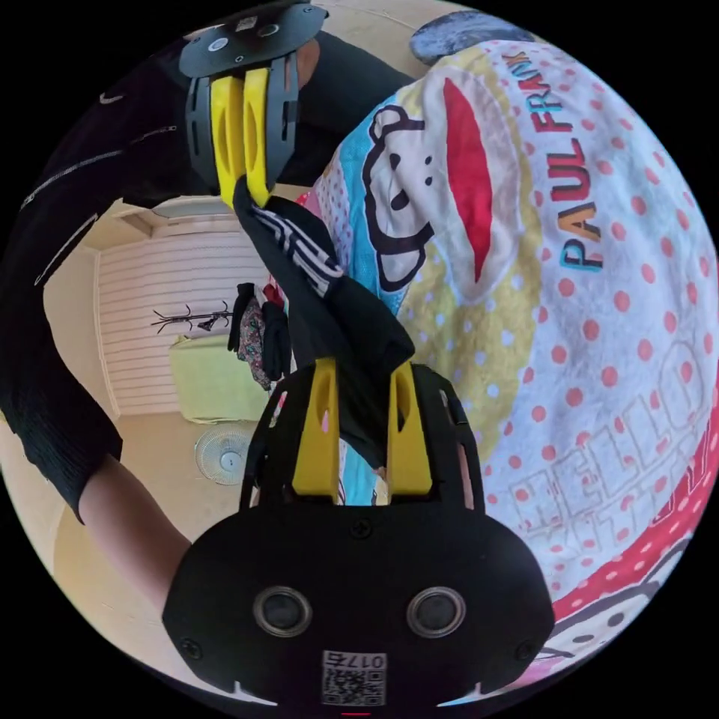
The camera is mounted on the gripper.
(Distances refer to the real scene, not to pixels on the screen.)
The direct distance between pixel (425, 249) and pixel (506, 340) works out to 9.6 centimetres.
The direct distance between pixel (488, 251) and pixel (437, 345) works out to 7.8 centimetres.
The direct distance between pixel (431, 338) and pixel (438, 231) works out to 8.7 centimetres.
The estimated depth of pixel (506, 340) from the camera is 10.9 centimetres.
